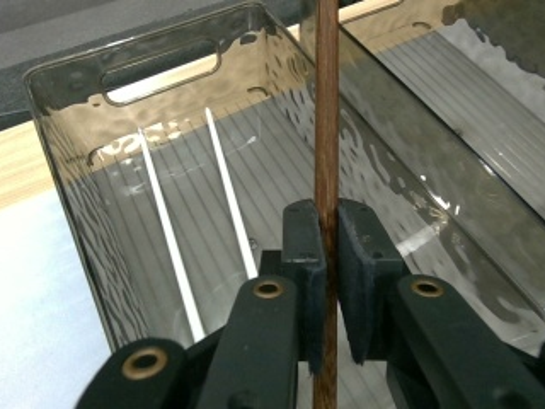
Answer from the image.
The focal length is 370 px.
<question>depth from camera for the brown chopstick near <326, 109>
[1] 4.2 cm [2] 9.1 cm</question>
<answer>[2]</answer>
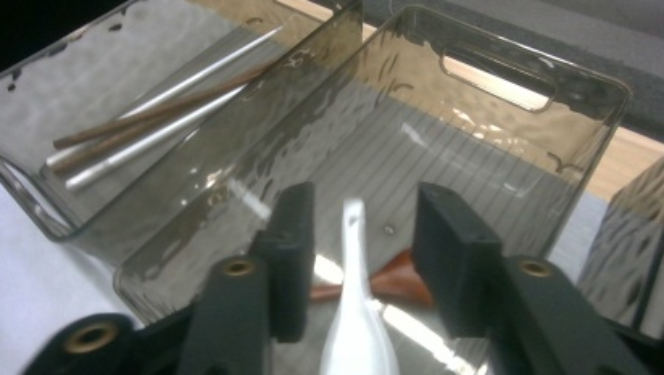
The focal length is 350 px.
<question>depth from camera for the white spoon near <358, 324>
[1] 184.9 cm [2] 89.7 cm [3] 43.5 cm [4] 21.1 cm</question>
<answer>[4]</answer>
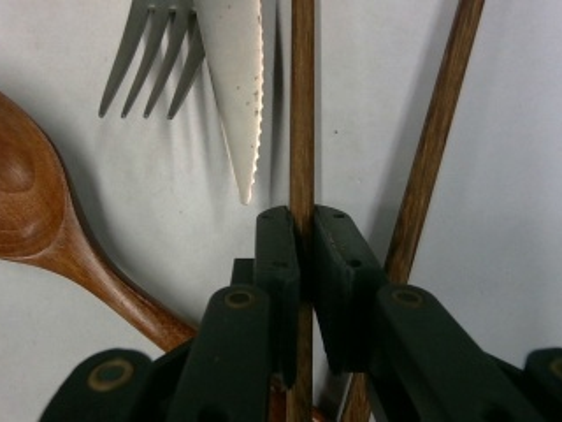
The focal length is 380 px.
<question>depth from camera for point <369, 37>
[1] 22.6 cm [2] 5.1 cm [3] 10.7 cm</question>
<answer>[3]</answer>
